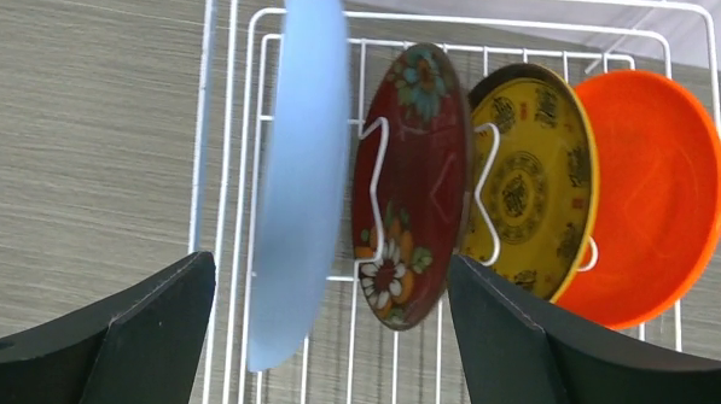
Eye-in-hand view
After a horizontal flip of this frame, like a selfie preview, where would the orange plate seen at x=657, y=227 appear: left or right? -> left
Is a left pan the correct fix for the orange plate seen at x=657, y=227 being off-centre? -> no
